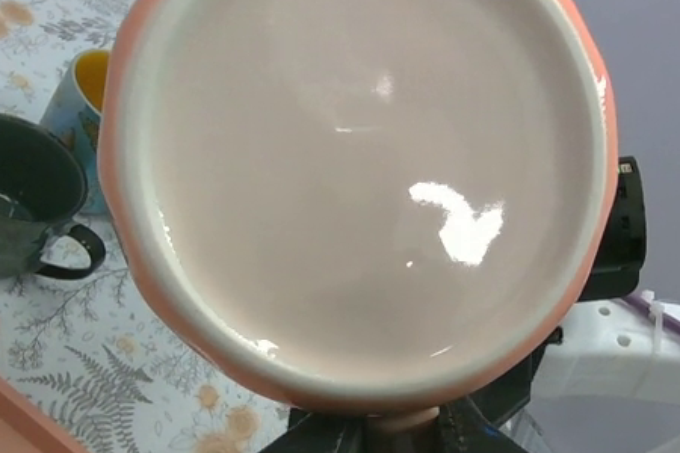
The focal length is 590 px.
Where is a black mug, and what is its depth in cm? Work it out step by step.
Pixel: (11, 186)
Opposite edges: (20, 118), (20, 274)
Size in the image = 274 − 118 = 156 px
True size ≈ 11.1 cm
Depth = focal length × true size ÷ size in the image = 590 × 11.1 ÷ 156 = 42.0 cm
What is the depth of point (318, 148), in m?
0.081
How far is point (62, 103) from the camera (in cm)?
43.8
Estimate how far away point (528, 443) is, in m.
0.857
